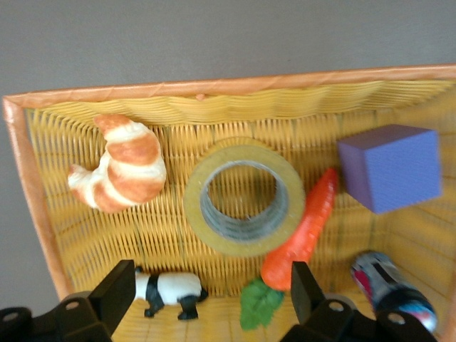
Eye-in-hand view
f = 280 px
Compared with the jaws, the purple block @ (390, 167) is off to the right.
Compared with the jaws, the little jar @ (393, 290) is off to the right.
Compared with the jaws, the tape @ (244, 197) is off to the right.
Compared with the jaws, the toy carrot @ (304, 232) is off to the right.
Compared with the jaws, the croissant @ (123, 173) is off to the left.
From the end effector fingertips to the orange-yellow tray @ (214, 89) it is 6 in.
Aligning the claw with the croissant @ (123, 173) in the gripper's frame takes 3 in to the left and 2 in up.
